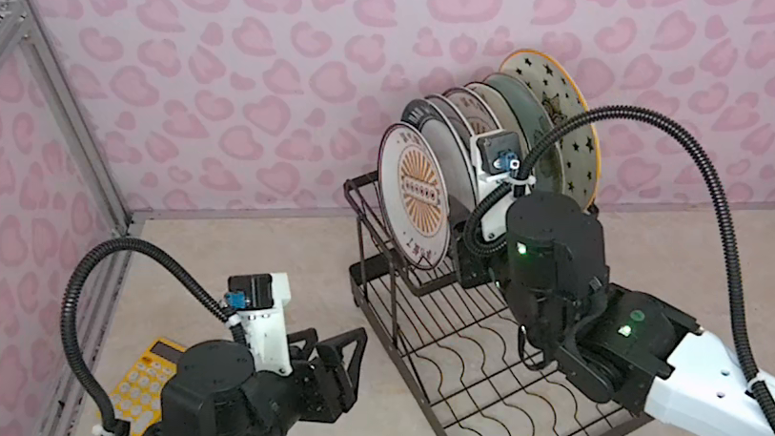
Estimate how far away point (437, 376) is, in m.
0.999
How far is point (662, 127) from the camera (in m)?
0.529
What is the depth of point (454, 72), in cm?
107.1
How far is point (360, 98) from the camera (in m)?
1.094
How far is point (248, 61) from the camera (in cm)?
104.8
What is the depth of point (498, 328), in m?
1.056
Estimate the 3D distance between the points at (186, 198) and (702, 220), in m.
0.894
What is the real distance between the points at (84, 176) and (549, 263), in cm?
92.4
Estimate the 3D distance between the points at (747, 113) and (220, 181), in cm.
86.5
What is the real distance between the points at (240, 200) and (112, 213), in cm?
21.8
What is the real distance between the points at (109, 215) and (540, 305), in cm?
94.1
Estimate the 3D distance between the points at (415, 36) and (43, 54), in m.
0.522
